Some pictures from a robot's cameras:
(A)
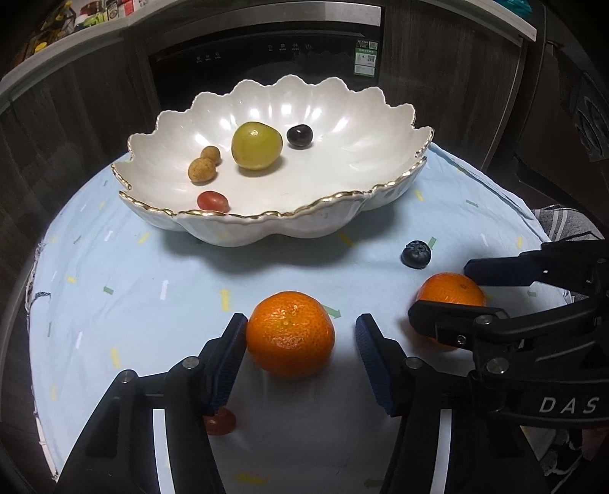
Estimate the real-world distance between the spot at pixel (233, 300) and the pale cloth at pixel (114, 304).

It's about 4.1 inches.

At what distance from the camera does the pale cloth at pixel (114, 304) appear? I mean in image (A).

I'd estimate 5.4 inches.

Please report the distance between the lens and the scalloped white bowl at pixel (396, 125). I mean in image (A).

Depth: 7.6 inches.

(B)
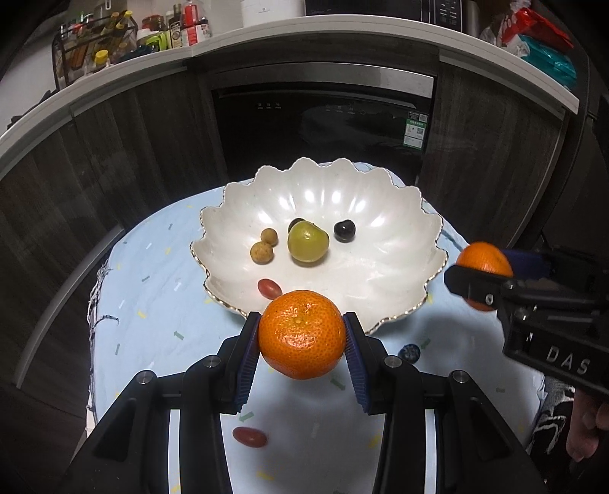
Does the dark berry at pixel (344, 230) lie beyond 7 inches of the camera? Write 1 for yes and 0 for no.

1

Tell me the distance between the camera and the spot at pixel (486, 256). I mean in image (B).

Depth: 4.3 inches.

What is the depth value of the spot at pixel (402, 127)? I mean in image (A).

Depth: 7.3 inches.

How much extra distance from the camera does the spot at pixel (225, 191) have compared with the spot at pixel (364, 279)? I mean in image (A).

1.9 inches more distance.

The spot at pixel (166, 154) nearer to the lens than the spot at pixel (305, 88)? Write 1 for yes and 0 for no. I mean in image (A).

1

